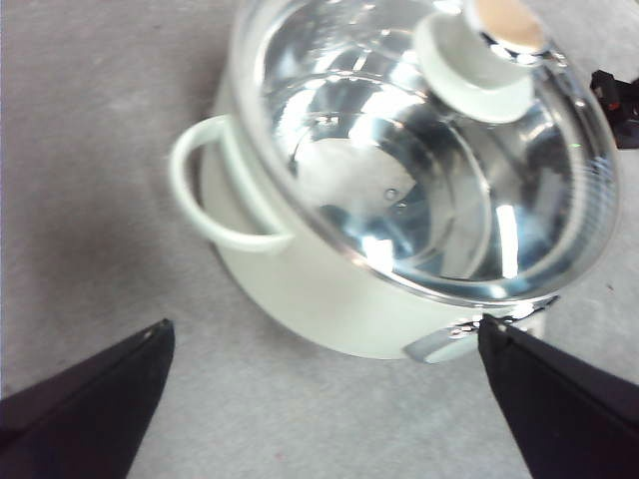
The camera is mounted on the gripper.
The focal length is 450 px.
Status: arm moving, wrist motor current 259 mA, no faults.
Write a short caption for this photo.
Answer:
A pale pot with a clear glass lid sits on a gray surface.
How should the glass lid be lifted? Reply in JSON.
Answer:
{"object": "glass lid", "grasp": "knob on top", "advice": "grip firmly and lift straight off the pot"}
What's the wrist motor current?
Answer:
259 mA
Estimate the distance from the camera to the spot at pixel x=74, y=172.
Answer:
The depth at the spot at pixel x=74, y=172 is 31.8 cm.
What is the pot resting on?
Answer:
The pot is resting on a gray, speckled surface.
